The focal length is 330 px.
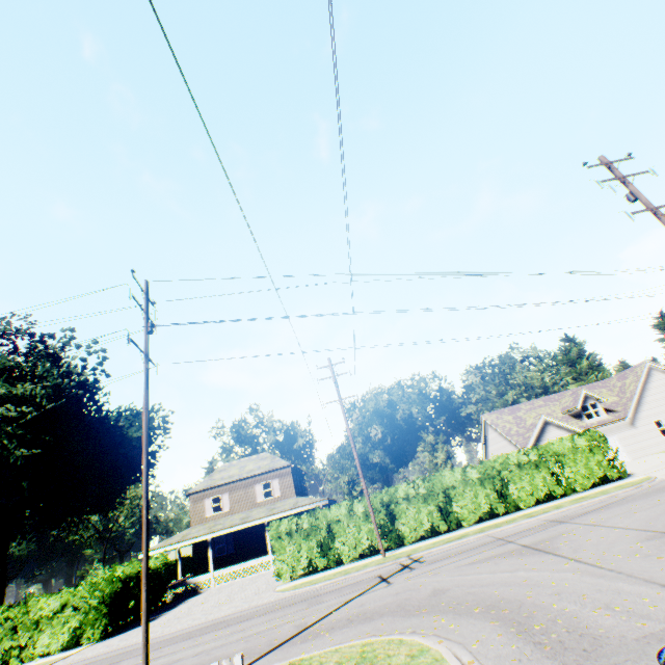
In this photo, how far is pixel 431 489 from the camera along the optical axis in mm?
21906

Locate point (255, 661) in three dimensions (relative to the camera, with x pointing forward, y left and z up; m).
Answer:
(8.96, 2.09, -8.86)

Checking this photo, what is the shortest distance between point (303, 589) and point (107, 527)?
292ft

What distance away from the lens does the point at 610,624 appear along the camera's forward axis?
5801 millimetres

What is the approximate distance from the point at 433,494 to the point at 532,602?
15493mm

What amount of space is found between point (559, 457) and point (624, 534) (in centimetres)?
1208

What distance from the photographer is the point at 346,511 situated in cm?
1989

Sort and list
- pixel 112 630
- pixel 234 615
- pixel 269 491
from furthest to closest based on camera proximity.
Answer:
pixel 269 491 > pixel 112 630 > pixel 234 615

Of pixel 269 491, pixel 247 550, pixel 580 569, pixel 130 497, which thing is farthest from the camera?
pixel 130 497

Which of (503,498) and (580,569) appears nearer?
(580,569)

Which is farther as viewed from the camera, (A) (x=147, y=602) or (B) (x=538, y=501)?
(B) (x=538, y=501)

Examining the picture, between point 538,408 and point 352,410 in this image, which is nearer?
point 538,408

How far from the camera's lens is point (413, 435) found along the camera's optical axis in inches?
3027

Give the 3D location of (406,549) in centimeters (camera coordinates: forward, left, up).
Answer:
(1822, -407, -1187)

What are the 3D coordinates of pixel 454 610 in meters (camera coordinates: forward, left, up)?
(8.33, -3.06, -6.96)

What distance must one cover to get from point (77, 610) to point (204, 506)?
13888 mm

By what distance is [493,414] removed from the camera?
3672 cm

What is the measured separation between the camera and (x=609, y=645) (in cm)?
527

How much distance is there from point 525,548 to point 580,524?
2.97 meters

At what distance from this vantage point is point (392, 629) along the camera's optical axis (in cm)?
831

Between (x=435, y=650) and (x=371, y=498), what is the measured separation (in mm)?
14429

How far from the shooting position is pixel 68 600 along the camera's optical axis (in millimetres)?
18859

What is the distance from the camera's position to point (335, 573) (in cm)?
1741
